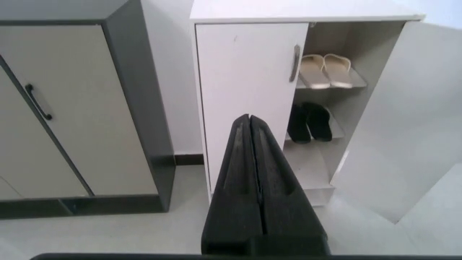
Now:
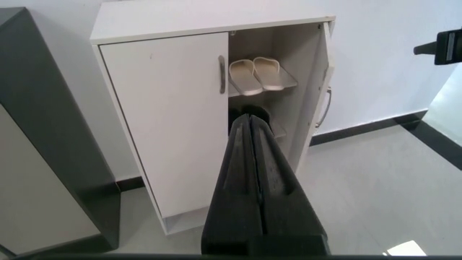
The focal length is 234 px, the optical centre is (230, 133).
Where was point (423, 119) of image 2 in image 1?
out of view
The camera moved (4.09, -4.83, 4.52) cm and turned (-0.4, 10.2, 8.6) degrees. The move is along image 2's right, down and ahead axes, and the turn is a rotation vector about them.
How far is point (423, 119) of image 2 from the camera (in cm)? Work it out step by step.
Match in image 1: out of view, so can't triangulate
Depth by eye ≈ 123.3 cm
